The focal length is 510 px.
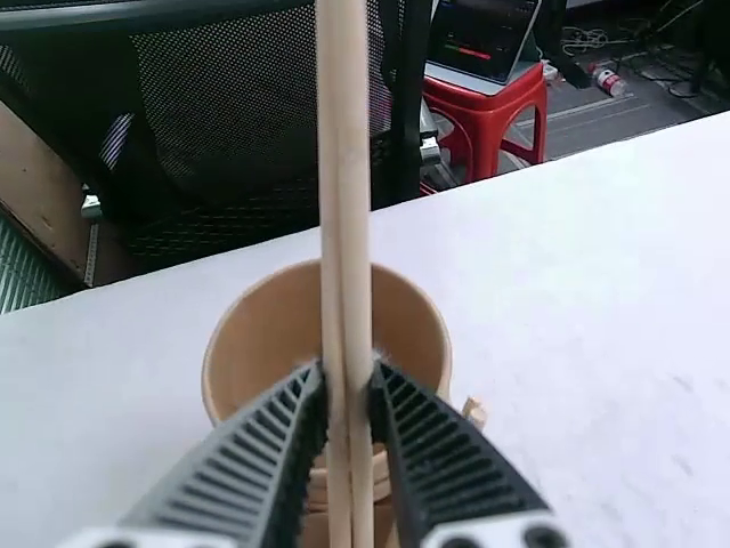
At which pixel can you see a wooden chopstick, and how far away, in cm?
[342,228], 12.1 cm

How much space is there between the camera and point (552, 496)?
29.1cm

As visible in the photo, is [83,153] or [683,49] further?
[683,49]

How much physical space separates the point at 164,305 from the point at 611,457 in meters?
0.35

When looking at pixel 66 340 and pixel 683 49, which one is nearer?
pixel 66 340

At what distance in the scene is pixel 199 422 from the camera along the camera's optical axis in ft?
1.17

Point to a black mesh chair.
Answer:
(228, 103)

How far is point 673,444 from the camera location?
0.30m

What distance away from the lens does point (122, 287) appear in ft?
1.51

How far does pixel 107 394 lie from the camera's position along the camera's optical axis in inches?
15.25

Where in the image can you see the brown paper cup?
(399, 325)

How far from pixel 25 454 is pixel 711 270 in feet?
1.66

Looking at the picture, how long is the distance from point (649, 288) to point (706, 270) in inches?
1.76

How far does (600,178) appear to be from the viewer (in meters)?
0.45

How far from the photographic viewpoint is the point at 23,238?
1.07 m

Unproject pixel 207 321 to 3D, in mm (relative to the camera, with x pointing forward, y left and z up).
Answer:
(417, 129, -36)

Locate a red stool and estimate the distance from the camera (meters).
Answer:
(485, 97), 1.209 meters

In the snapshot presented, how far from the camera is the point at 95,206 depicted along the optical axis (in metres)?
0.74

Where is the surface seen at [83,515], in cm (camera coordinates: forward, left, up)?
(32.9, 18.0, -15.2)

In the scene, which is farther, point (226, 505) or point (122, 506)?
point (122, 506)
